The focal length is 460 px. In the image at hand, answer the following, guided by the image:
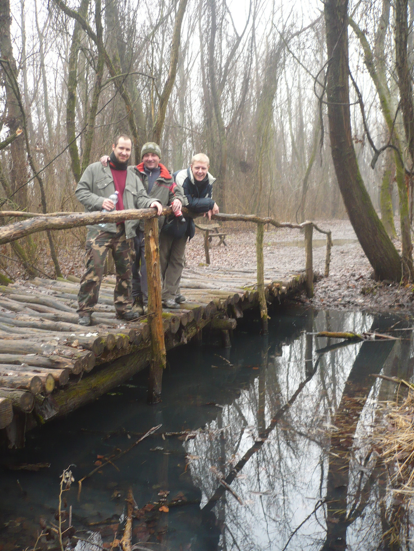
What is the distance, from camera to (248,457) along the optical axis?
405cm

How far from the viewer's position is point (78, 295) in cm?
505

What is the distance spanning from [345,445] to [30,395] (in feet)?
8.91

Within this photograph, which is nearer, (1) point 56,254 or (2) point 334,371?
(2) point 334,371

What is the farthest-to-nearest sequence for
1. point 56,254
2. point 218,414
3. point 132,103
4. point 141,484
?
point 132,103 → point 56,254 → point 218,414 → point 141,484

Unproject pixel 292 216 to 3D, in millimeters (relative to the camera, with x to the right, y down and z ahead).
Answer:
(4375, -3037, 23484)

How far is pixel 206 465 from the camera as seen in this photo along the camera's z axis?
3.93 metres

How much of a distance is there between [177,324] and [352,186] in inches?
230

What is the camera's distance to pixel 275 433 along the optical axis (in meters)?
4.46

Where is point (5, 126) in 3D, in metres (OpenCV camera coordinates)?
(-3.93, -2.90, 8.95)

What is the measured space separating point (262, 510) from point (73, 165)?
7.45 metres

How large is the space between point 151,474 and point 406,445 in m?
2.12

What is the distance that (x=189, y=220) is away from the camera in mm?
5539

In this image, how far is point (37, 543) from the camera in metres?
2.92

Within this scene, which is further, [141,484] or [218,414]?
[218,414]

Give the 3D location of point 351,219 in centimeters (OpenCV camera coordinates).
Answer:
(308, -120, 984)

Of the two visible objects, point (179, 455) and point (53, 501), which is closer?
point (53, 501)

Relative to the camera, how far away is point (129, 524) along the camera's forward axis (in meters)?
3.04

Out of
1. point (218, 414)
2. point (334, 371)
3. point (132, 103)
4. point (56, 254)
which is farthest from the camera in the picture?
point (132, 103)

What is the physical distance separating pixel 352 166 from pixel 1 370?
7984 mm

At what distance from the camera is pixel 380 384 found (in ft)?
18.3

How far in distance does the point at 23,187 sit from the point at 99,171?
508 cm

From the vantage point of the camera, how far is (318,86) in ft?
91.0
